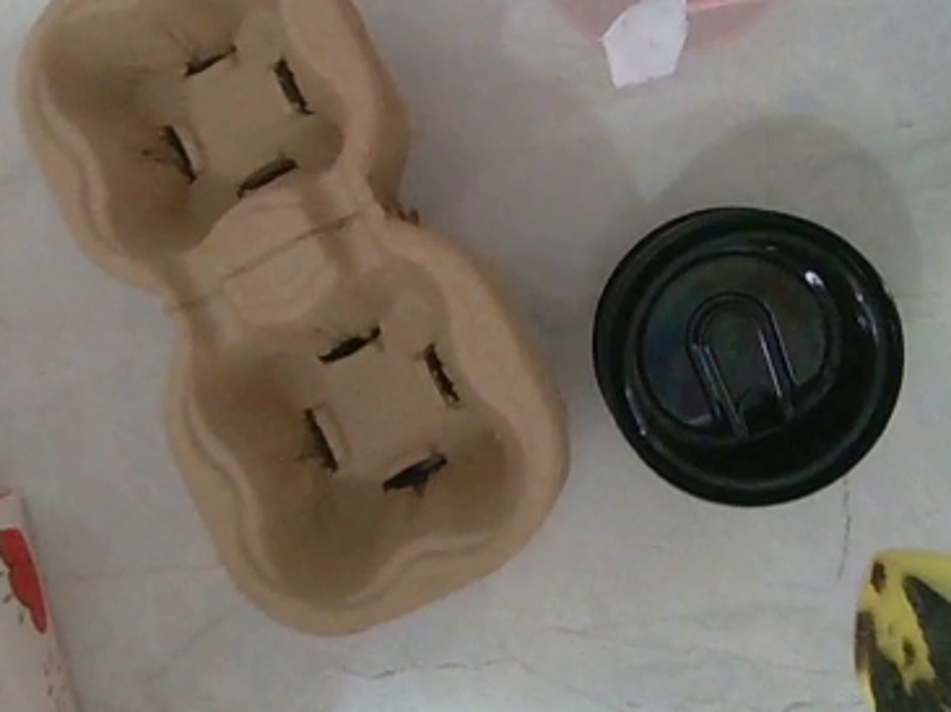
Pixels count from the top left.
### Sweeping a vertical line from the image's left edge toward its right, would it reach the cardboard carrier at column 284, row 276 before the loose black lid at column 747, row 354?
yes

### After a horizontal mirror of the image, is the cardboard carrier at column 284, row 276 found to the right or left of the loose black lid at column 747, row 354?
right

